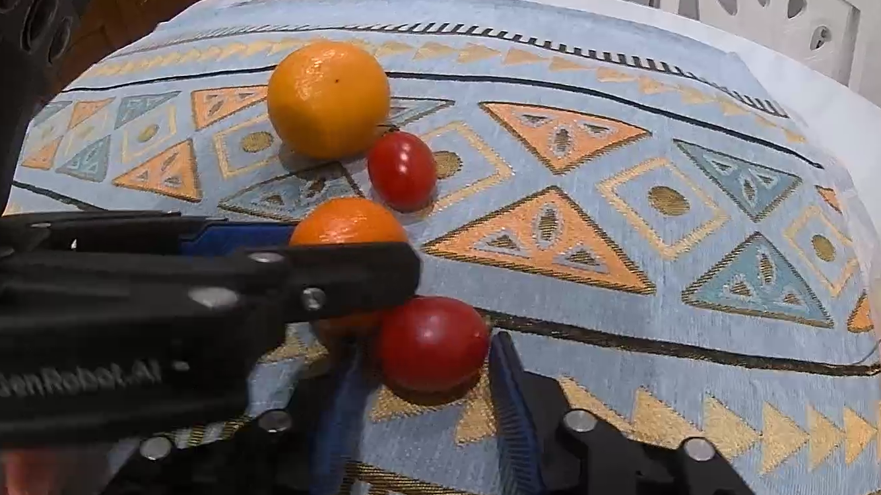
The horizontal direction the patterned cloth located at <631, 209> must move in the image to reach the red tomato located at <430, 340> is left.
Sliding the patterned cloth located at <631, 209> over to the red tomato located at <430, 340> would move it in the image in this vertical direction: down.
